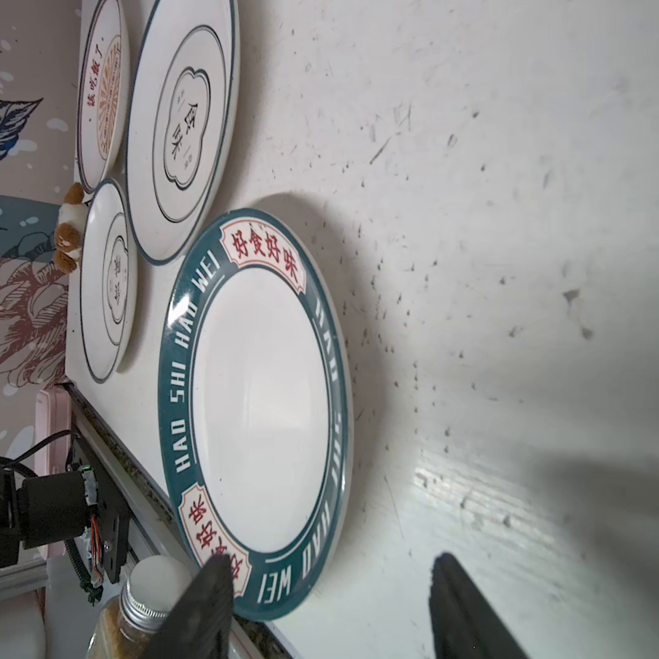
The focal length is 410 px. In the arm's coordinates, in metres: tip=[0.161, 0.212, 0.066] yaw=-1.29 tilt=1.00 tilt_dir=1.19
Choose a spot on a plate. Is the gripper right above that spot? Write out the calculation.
Plate: pixel (253, 383)
Spot straight below the gripper: (457, 520)
Error right in the picture ≈ -0.116 m
Error up in the picture ≈ 0.038 m
Picture right, in the arm's axes = (cos(yaw), sin(yaw)) = (cos(-1.29), sin(-1.29)) = (0.277, -0.961)
Picture up, in the arm's axes = (-sin(yaw), cos(yaw)) = (0.961, 0.277)
Move = error right * picture right + error up * picture up = -0.116 * (0.277, -0.961) + 0.038 * (0.961, 0.277) = (0.004, 0.122) m
Goal = tip + move = (0.161, 0.212) + (0.004, 0.122) = (0.165, 0.334) m
Length of the move = sqrt(0.004^2 + 0.122^2) = 0.122 m
Lined up (within 0.02 m)? 0.122 >= 0.02, so no
